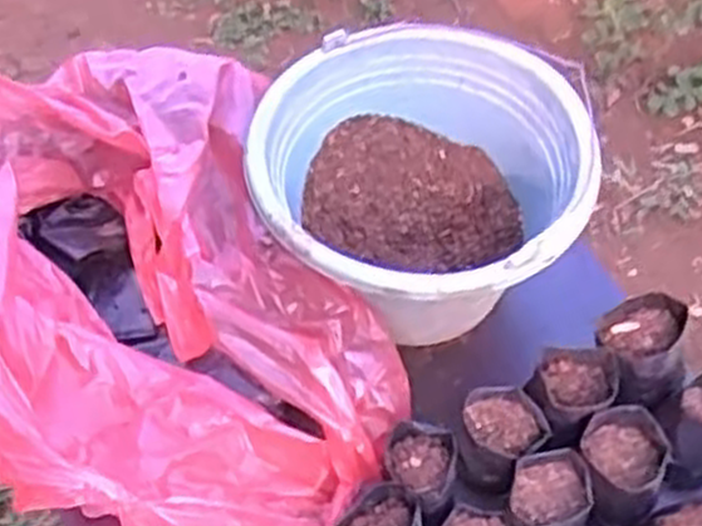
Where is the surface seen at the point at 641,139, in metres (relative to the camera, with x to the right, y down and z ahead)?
(0.591, -0.247, 2.052)

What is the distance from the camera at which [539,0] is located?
94.92 inches

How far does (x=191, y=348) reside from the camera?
2.473 ft

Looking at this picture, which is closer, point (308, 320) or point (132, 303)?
point (308, 320)

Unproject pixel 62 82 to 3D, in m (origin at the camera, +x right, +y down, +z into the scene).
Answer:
(-0.244, -0.151, 0.825)

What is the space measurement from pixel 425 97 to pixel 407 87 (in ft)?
0.059

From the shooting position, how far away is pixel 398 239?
83.6cm

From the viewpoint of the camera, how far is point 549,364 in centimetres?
74.5

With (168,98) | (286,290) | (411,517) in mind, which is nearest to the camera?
(411,517)

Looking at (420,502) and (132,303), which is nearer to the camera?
(420,502)

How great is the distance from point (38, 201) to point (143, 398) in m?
0.206

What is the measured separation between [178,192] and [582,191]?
0.984 ft

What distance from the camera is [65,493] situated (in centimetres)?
61.0

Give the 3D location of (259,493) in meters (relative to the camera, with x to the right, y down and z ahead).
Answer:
(-0.068, 0.171, 0.702)

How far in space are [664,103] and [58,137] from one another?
1463 mm

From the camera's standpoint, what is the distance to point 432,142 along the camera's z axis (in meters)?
0.862

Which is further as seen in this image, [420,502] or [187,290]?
[187,290]

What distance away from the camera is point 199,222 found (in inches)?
29.83

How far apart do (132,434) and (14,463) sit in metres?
0.118

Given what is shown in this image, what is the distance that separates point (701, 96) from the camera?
194.7 centimetres

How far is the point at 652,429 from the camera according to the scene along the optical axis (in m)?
0.708

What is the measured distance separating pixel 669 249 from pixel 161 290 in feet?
4.188

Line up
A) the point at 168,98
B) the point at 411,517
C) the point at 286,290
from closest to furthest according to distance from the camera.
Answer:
the point at 411,517 → the point at 286,290 → the point at 168,98
